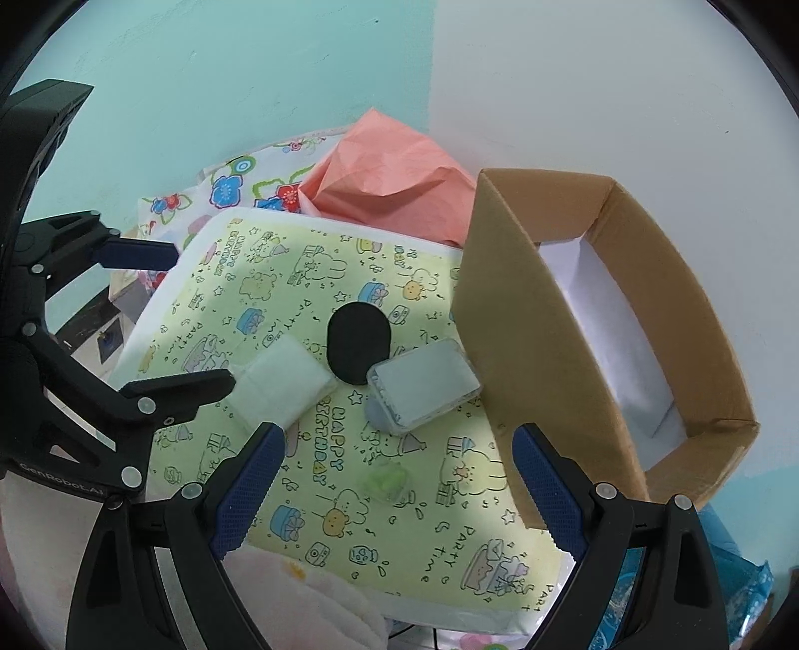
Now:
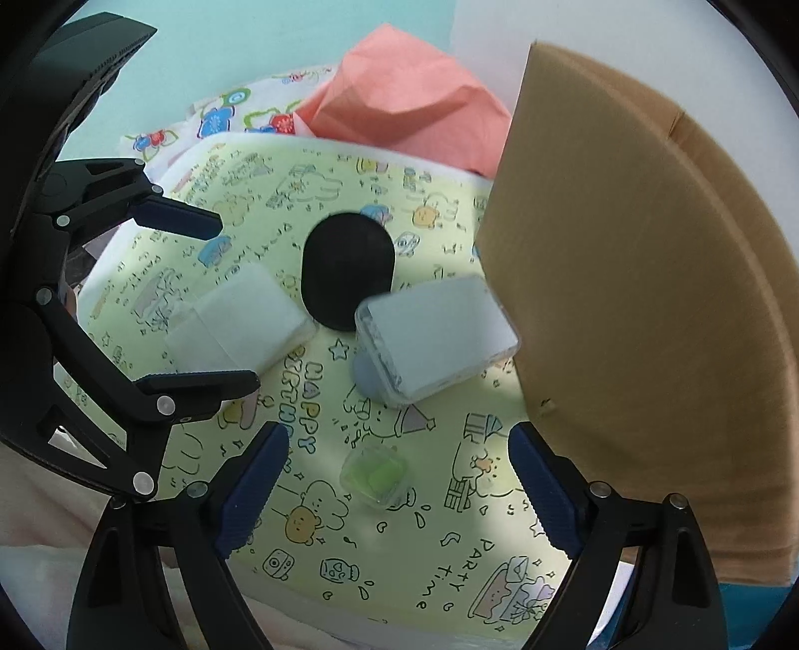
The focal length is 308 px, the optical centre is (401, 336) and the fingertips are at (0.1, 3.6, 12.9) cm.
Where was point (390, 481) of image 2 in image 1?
[396, 486]
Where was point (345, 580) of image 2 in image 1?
[368, 562]
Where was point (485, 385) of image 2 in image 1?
[460, 416]
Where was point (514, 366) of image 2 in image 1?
[481, 401]
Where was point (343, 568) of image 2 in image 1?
[366, 552]
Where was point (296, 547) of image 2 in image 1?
[331, 539]
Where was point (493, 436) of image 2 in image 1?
[468, 452]
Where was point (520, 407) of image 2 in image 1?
[487, 430]
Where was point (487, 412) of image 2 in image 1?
[462, 435]
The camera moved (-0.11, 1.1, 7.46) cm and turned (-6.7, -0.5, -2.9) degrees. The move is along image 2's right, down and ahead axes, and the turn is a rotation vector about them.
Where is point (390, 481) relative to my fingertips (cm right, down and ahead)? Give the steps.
Match in image 1: (396, 486)
Lens distortion: too large to triangulate
Estimated depth: about 14.4 cm
Right of the camera: about -0.6 cm
Down from the camera: about 7.4 cm
From the fingertips = (right, down, depth) - fingertips = (-0.6, 7.4, 14.4) - (0.1, 3.6, 12.9) = (-0.7, 3.8, 1.5) cm
Between the fingers? no
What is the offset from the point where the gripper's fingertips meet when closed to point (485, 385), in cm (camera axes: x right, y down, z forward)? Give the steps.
Match in image 1: (460, 416)
Lens distortion: small
Without the rotation = (460, 416) rotated by (6.7, 0.5, 2.9) degrees = (458, 381)
Disparity in x = 458 - 485 = -27 px
Pixels from centre = 458 - 401 = 57 px
Depth = (focal length * move right - pixels from centre * move ahead) / disparity = (308 * (-0.11) - 57 * 7.46) / (-27) = (-33.88 - 425.22) / (-27) = -459.1 / (-27) = 17.0 cm
Right of the camera: about 4.8 cm
Down from the camera: about 2.8 cm
From the fingertips = (right, down, depth) - fingertips = (4.8, 2.8, 17.0) - (0.1, 3.6, 12.9) = (4.7, -0.8, 4.1) cm
Between the fingers? no
